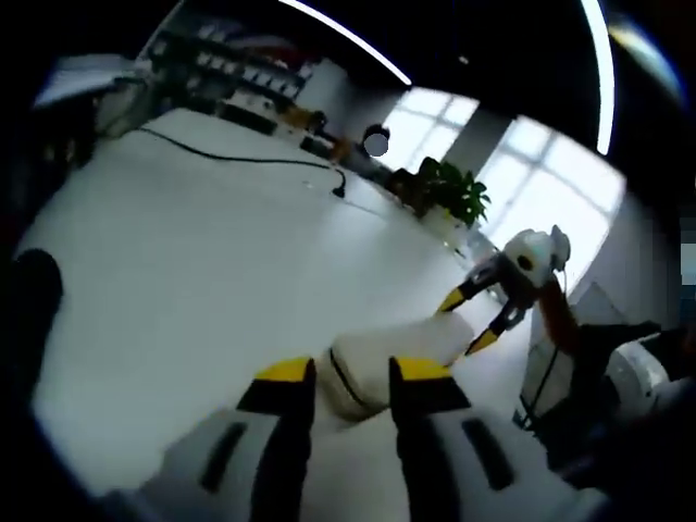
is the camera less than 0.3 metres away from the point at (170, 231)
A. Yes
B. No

A.

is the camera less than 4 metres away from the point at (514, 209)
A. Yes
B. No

A.

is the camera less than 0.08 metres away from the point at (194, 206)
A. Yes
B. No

B.

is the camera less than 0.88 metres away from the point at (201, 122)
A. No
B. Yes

B.

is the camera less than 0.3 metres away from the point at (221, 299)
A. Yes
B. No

A.

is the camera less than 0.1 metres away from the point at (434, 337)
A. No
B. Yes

A.

